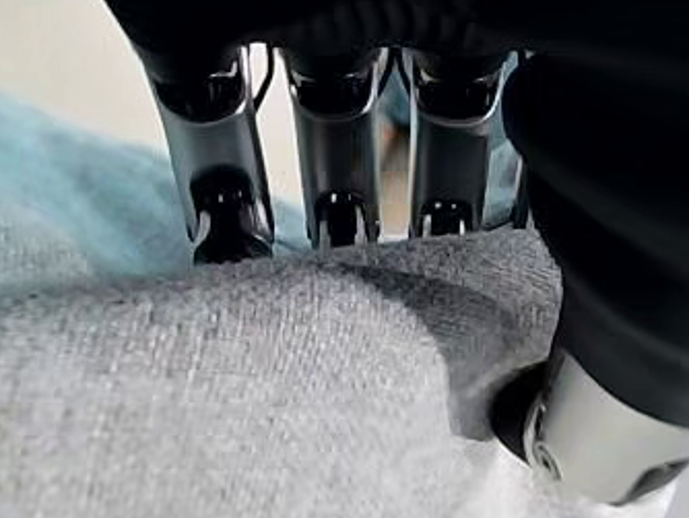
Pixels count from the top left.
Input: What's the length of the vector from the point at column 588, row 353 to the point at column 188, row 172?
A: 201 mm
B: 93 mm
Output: B
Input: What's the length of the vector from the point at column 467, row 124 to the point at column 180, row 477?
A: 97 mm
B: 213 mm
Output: A
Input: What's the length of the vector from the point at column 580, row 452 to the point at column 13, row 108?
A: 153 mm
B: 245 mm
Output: A
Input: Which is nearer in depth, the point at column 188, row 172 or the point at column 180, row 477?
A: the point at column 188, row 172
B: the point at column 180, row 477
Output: B
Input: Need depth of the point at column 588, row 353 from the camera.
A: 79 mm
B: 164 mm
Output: A
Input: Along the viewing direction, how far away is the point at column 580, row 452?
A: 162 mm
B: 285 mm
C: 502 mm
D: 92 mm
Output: D
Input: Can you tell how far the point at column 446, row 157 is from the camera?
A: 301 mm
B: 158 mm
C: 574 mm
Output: B
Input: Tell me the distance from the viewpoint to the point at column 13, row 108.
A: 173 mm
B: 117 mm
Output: A
